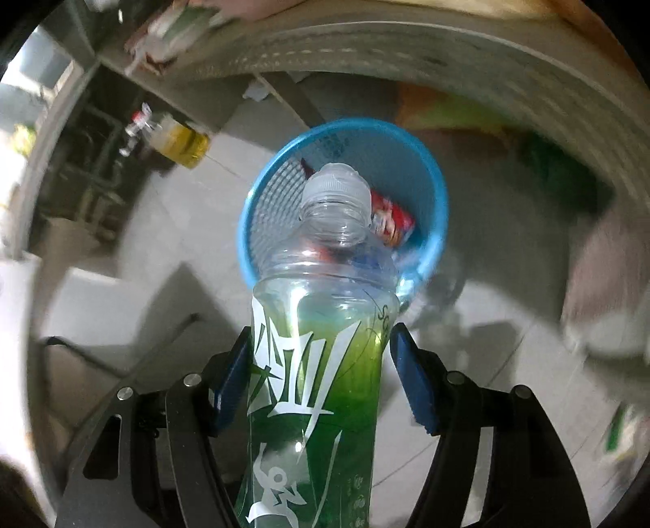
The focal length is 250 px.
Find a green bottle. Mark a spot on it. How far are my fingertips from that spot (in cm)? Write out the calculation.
Where the fingertips would meet: at (324, 337), depth: about 12.9 cm
Green bottle: at (326, 305), depth: about 9.2 cm
Forward = object depth - fingertip depth = 9.2 - 12.9 = -3.7 cm
Right of the fingertips: about 0.0 cm
Down from the fingertips: about -2.3 cm
Total distance = sqrt(forward^2 + right^2 + down^2) = sqrt((-3.7)^2 + 0.0^2 + (-2.3)^2) = 4.4 cm
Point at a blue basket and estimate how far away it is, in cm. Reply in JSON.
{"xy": [263, 219], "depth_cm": 33.7}
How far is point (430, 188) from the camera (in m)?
0.225
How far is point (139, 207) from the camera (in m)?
1.142
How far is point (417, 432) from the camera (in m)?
0.347
